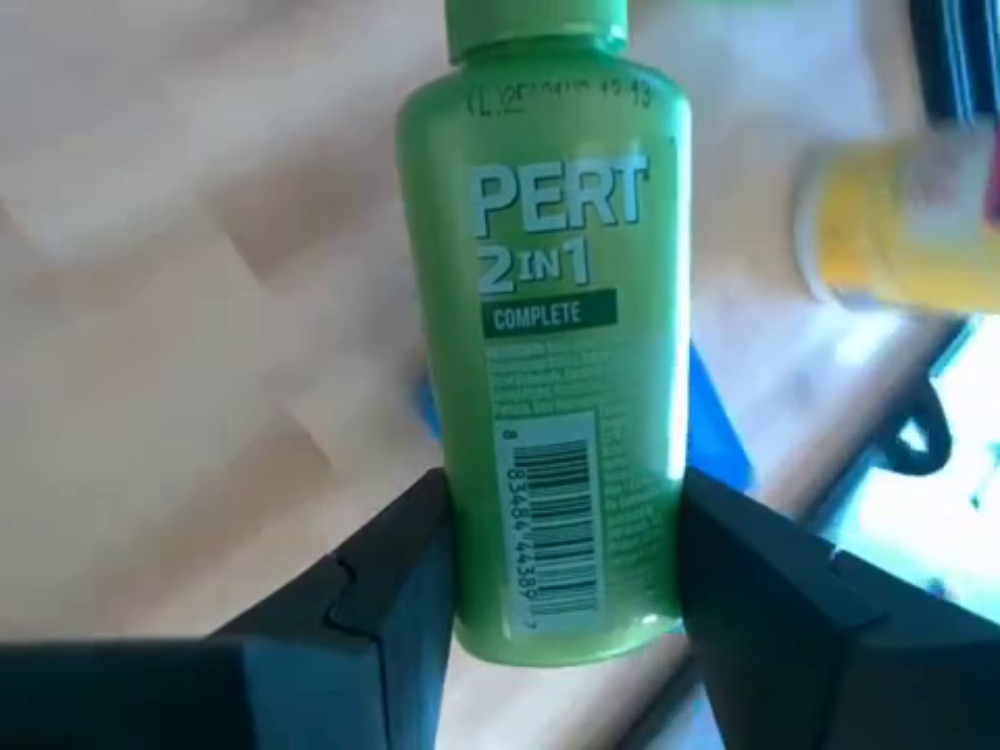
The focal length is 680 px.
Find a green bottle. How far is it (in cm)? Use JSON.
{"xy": [542, 136], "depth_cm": 7.7}
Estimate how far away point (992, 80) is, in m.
0.475
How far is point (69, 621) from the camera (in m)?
0.224
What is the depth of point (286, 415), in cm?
25.4
